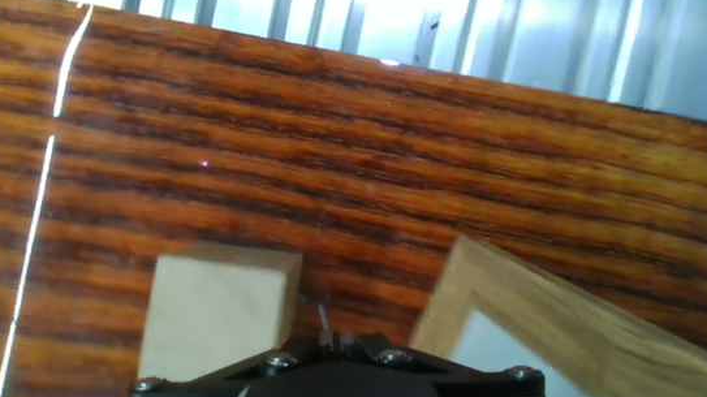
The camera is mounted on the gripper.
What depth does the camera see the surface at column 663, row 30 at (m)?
~0.306 m
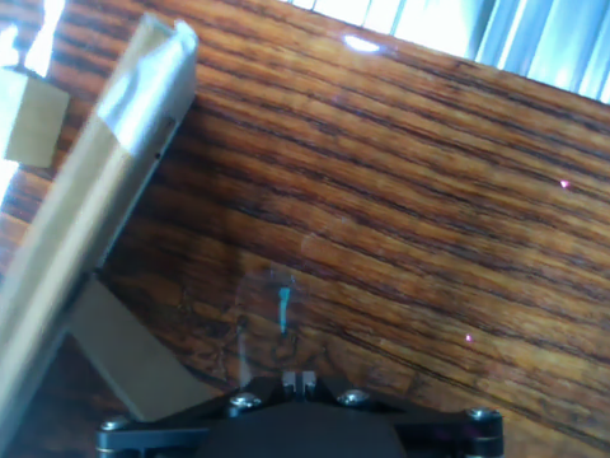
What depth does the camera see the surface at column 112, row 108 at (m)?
~0.180 m
